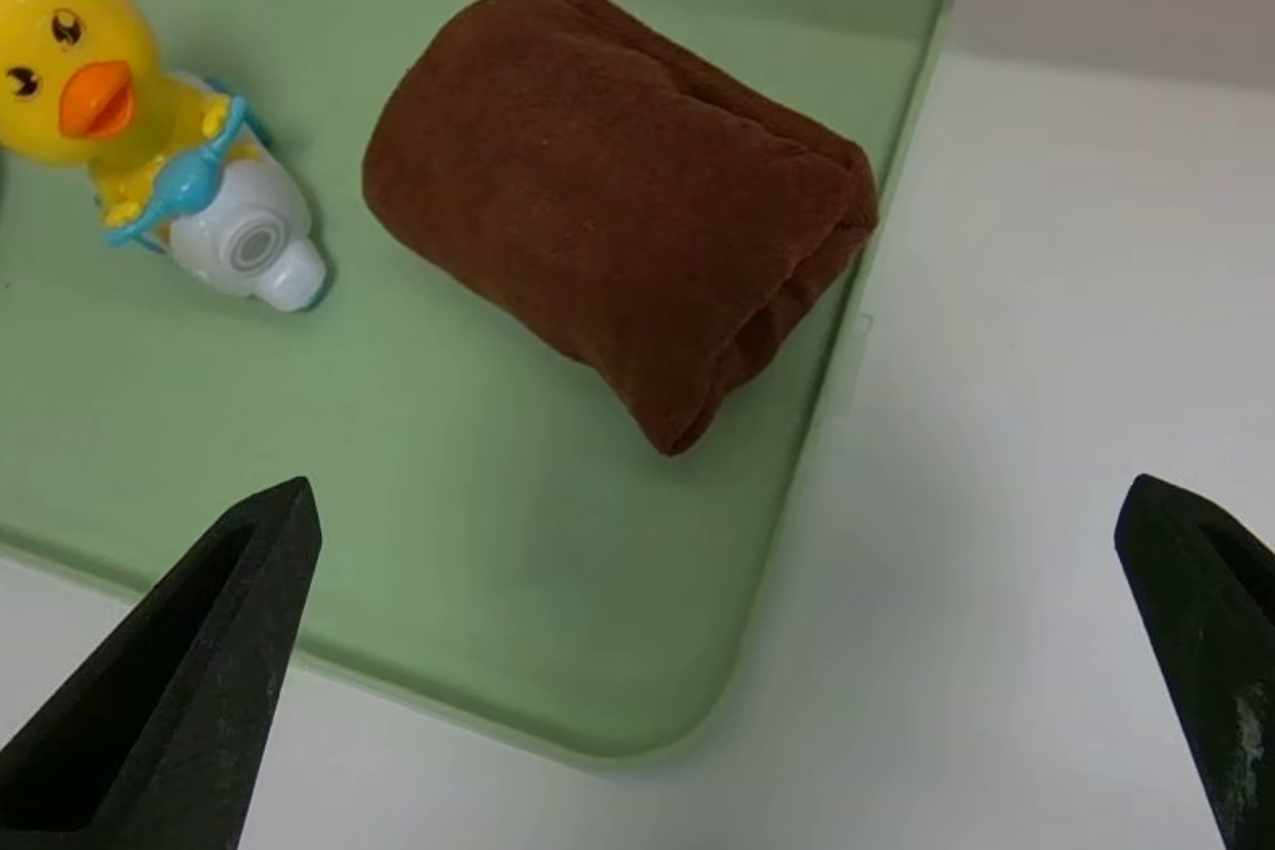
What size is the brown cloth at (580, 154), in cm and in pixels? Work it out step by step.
Real size ≈ 12.0 cm
Opposite edges: (437, 38), (794, 327)
Size in the image = sqrt((794 - 437)^2 + (327 - 38)^2) = 459 px
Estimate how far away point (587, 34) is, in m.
0.272
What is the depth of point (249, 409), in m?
0.330
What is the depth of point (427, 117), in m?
0.272
